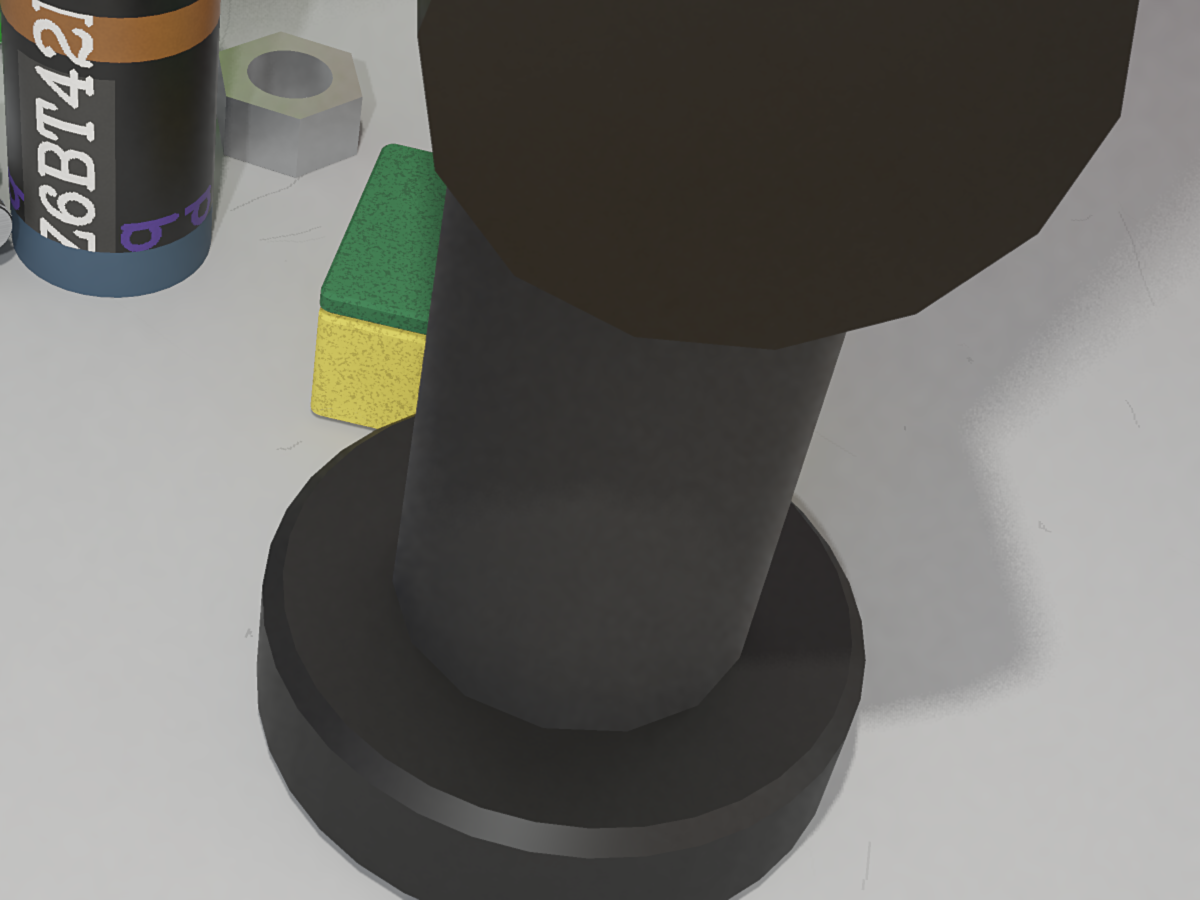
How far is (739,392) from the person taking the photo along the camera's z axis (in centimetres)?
33.5

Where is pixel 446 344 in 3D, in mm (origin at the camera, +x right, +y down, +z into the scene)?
(-27, -19, 354)

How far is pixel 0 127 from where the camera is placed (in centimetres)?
55.9

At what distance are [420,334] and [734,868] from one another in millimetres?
152

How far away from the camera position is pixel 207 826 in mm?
403

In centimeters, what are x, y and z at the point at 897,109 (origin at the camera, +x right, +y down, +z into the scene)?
(4.1, -4.7, 27.5)

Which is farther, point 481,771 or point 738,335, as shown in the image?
point 481,771

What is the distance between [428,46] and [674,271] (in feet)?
0.172

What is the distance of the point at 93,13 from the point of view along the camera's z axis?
1.497 feet

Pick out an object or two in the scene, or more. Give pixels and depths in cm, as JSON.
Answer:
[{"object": "nut", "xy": [288, 122], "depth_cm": 55.3}]

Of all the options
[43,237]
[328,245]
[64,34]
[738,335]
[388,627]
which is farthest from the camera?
[328,245]

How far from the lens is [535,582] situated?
366 millimetres

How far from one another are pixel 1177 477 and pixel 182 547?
26.4cm

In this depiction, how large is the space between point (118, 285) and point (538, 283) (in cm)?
25.0

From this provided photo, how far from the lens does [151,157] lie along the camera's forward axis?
0.489m

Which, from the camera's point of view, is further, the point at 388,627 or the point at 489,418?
the point at 388,627

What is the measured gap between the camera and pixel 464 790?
377mm

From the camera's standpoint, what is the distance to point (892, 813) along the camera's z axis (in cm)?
43.5
